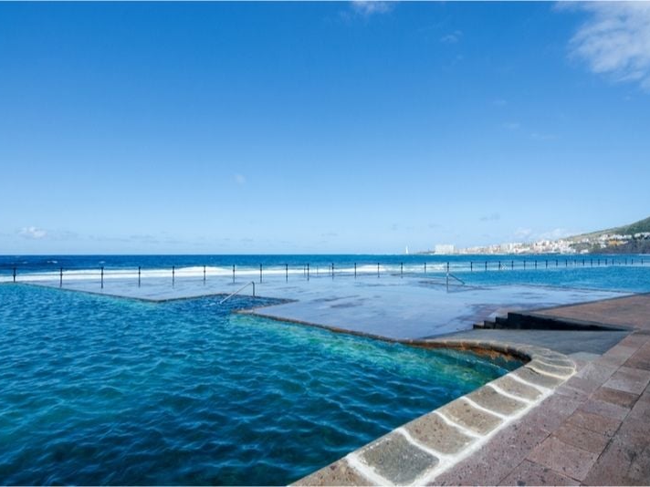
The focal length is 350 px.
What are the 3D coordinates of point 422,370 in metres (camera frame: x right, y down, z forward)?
(1.82, 2.39, 6.41)

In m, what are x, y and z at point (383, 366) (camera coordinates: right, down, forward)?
(1.16, 2.42, 6.76)

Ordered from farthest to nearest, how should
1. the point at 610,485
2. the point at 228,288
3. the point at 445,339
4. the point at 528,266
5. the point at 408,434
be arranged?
the point at 528,266
the point at 228,288
the point at 445,339
the point at 408,434
the point at 610,485

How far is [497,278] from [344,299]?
19356mm

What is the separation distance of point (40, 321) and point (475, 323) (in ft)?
45.0

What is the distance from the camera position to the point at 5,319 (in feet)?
39.7

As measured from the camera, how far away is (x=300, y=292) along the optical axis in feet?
63.8

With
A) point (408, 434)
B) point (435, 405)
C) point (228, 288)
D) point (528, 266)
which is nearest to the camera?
point (408, 434)

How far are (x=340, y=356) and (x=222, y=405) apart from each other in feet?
9.74

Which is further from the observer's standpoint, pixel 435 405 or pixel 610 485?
pixel 435 405

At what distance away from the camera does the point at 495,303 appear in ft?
45.2

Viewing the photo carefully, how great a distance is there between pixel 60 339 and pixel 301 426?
26.7ft

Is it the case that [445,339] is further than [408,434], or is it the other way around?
[445,339]

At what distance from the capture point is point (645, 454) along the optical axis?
2454 millimetres

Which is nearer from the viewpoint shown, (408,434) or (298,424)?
(408,434)

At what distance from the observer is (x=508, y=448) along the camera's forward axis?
8.57 feet

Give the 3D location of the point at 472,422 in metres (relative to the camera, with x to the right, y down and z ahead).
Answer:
(1.32, 1.61, 3.05)

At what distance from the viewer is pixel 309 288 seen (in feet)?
70.5

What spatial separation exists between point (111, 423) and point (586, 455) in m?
5.35

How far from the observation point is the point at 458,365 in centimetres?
662

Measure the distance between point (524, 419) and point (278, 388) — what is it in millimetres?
3782

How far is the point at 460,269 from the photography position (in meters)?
49.4

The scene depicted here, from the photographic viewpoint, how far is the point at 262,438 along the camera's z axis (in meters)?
4.22
